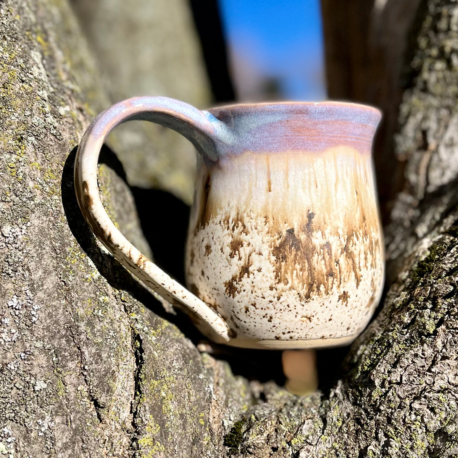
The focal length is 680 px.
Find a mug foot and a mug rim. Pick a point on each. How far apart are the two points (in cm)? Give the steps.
Mug foot: at (291, 343), depth ≈ 30.6 cm
Mug rim: at (300, 104), depth ≈ 28.9 cm
Gap in the image plane ≈ 10.5 cm
Depth gap = 30.6 - 28.9 = 1.7 cm
Straight-line distance = √(gap in the image plane² + depth gap²) = √(10.5² + 1.7²) = 10.6 cm
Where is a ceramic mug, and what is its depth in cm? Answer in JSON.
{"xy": [262, 218], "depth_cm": 29.5}
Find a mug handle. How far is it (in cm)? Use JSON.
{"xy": [105, 227], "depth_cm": 27.9}
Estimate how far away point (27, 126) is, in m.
0.286
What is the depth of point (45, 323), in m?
0.277
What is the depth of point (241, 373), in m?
0.346
